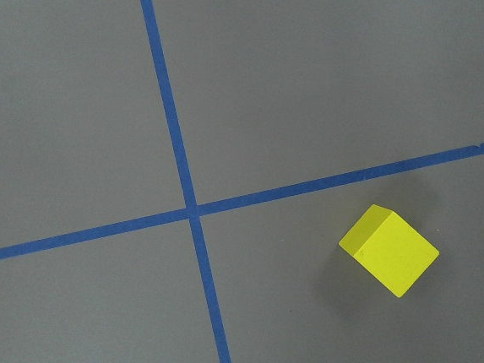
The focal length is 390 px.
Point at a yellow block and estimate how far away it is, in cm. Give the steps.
Pixel: (382, 241)
Edges: (358, 221), (419, 275)
Span in the image = sqrt((419 - 358)^2 + (275 - 221)^2) = 81 px
Actual span: about 6.4 cm
Depth = focal length * actual span / span in the image = 390 * 6.4 / 81 = 30.8 cm
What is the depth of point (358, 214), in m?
0.358
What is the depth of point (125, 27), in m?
0.351
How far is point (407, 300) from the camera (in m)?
0.361
